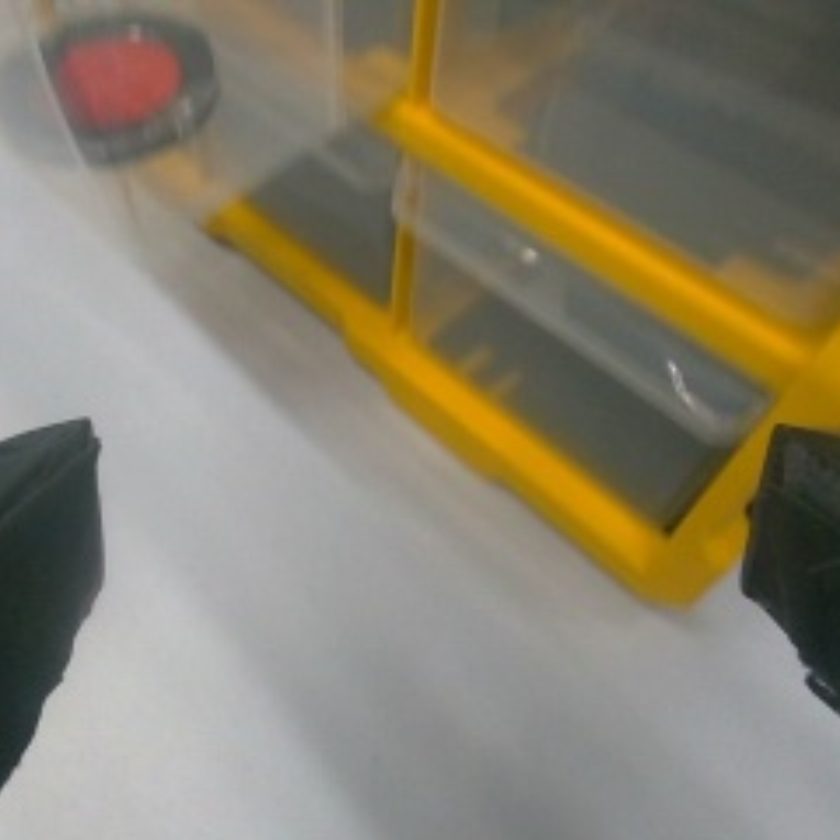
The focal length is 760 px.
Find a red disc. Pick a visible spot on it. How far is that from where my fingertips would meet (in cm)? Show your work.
Where the fingertips would meet: pixel (404, 477), depth ≈ 11.2 cm
Red disc: pixel (120, 71), depth ≈ 15.8 cm
Forward = object depth - fingertip depth = 15.8 - 11.2 = 4.6 cm
Right of the fingertips ≈ -5.6 cm
Down from the fingertips ≈ -8.1 cm
Total distance = √(forward² + right² + down²) = √(4.6² + (-5.6)² + (-8.1)²) = 10.9 cm
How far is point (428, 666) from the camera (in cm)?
24.1
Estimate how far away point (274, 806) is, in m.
0.218
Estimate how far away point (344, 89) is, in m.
0.194
